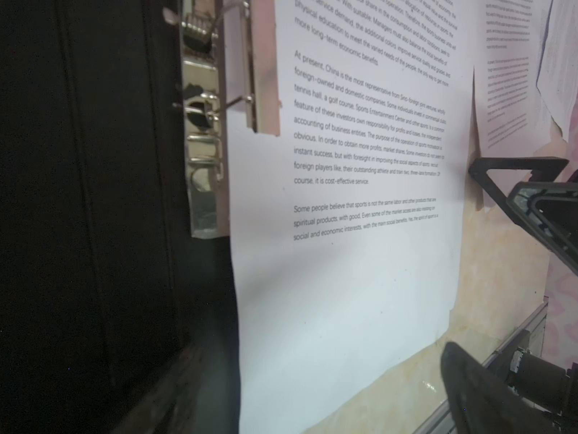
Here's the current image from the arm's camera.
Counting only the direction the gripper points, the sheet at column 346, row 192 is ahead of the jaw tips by 0.068 m.
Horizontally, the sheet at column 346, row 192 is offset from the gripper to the right.
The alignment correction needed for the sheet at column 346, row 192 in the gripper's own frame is 0.017 m right and 0.037 m up.
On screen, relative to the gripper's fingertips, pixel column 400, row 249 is higher.
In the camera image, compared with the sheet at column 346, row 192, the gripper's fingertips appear lower.
